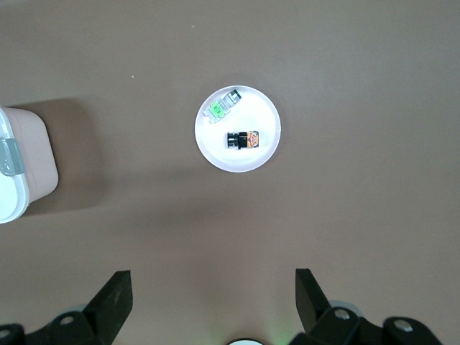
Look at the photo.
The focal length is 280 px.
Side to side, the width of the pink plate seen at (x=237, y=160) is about 7 inches.
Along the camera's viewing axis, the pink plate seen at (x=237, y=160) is 24 inches out.
